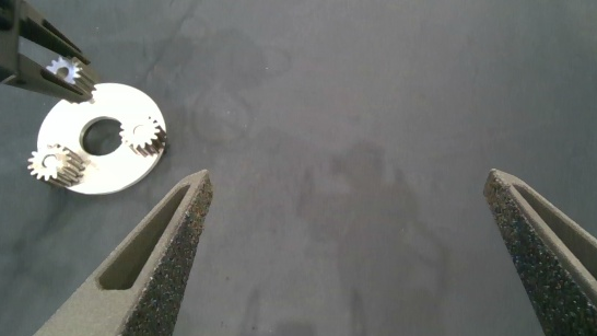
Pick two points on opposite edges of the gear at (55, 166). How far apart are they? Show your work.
Actual size ≈ 3.9 cm
Edges: (49, 182), (63, 147)
Size in pixels = √((63 - 49)² + (182 - 147)²) = 38 px
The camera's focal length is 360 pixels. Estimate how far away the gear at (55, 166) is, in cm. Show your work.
Depth = focal length × actual size / size in pixels = 360 × 3.9 / 38 = 36.9 cm
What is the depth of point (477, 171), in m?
0.431
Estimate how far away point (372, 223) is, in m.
0.404
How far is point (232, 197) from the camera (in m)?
0.401
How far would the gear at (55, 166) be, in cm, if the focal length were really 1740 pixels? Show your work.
Depth = focal length × actual size / size in pixels = 1740 × 3.9 / 38 = 178.6 cm
